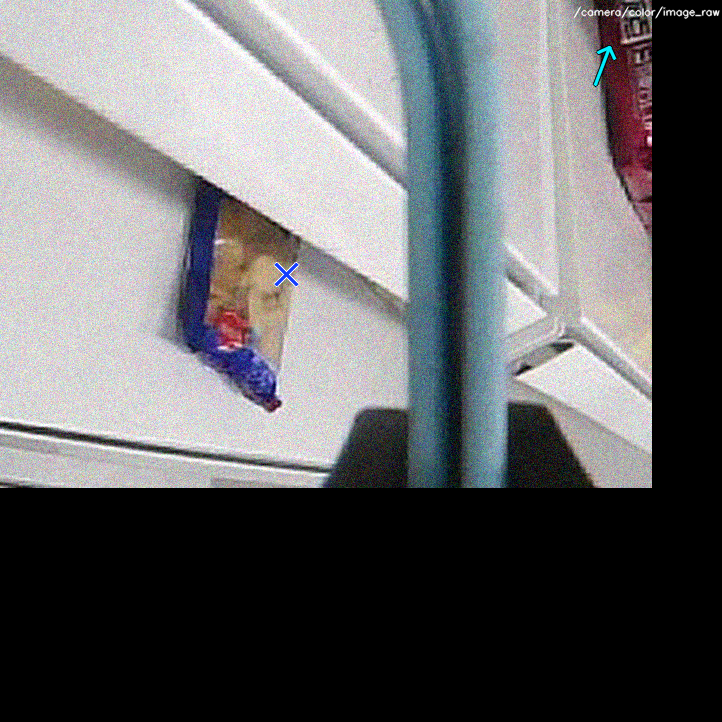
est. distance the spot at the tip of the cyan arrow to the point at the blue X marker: 34.7 centimetres
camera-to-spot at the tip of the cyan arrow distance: 59.8 centimetres
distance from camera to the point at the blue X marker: 87.3 centimetres
